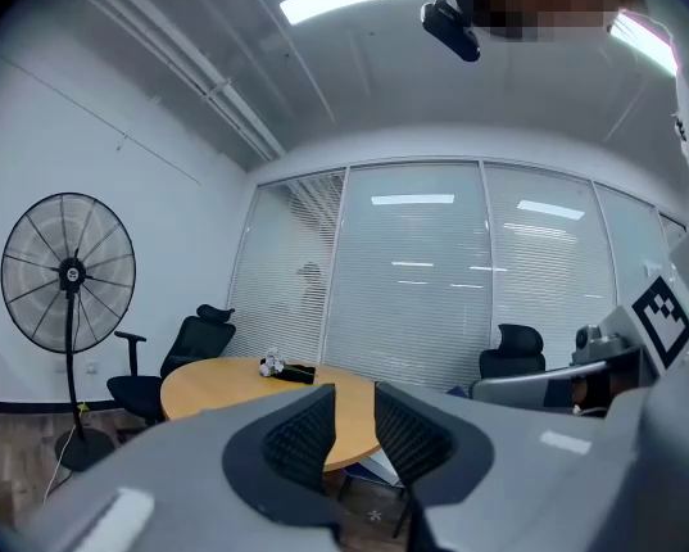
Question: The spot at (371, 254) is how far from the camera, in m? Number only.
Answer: 1.377

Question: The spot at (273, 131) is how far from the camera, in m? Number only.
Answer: 2.163

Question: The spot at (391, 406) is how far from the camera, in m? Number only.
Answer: 0.079

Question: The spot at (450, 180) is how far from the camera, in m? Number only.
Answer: 1.309

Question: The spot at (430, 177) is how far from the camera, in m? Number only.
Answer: 1.373

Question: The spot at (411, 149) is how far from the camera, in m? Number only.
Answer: 1.489

